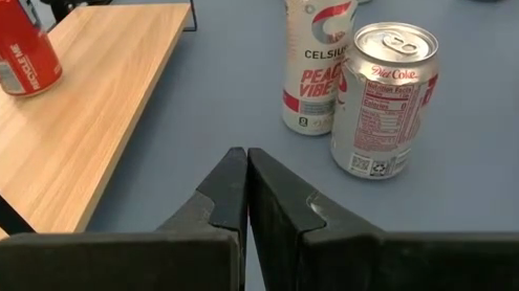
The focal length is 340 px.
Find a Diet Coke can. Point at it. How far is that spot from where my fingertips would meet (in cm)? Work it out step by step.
Where the fingertips would meet: pixel (245, 165), depth ≈ 11.0 cm
Diet Coke can: pixel (386, 99), depth ≈ 23.2 cm
Forward = object depth - fingertip depth = 23.2 - 11.0 = 12.2 cm
Right of the fingertips ≈ 10.8 cm
Down from the fingertips ≈ -2.3 cm
Straight-line distance = √(forward² + right² + down²) = √(12.2² + 10.8² + (-2.3)²) = 16.5 cm
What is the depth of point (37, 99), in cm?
35.9
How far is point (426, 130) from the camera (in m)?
0.334
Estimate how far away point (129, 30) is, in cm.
46.1
